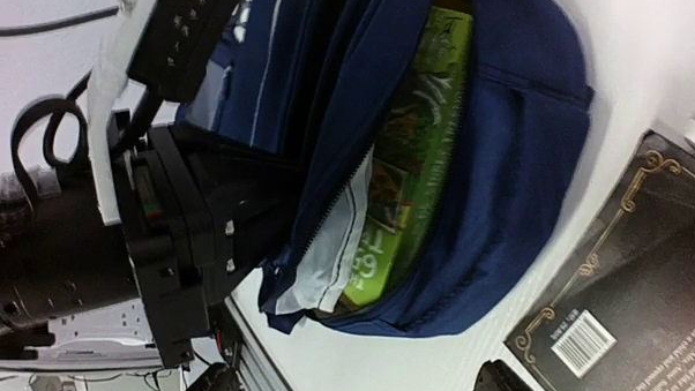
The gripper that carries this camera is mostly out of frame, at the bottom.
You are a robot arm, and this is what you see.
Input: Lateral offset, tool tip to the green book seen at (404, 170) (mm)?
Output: 18 mm to the right
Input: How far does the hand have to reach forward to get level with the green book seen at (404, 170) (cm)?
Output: 10 cm
